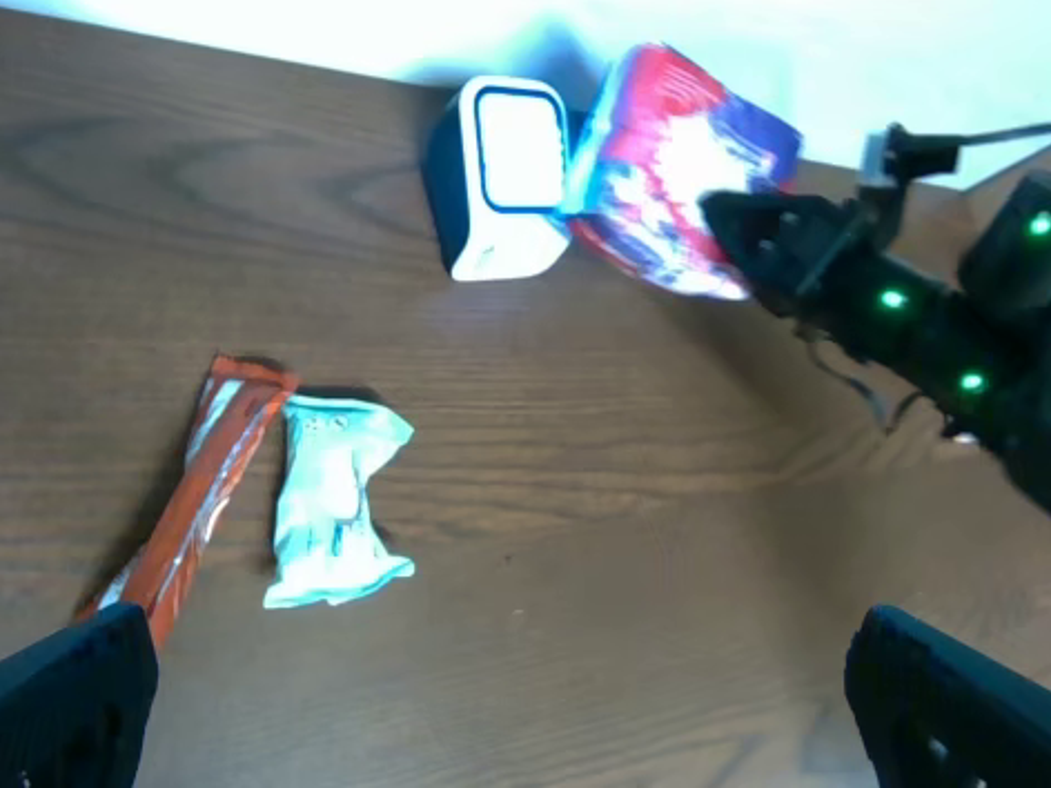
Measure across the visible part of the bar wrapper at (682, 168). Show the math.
Physical span ≈ 12.7 cm
Edges: (639, 278), (716, 83)
Span in the image = √((716 - 639)² + (278 - 83)²) = 210 px
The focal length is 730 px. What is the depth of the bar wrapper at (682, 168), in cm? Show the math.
Depth = focal length · physical span / span in the image = 730 · 12.7 / 210 = 44.1 cm
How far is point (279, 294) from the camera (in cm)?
46.4
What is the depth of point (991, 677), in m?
0.071
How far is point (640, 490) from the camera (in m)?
0.560
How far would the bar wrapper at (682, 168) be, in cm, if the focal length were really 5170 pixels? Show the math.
Depth = focal length · physical span / span in the image = 5170 · 12.7 / 210 = 312.7 cm
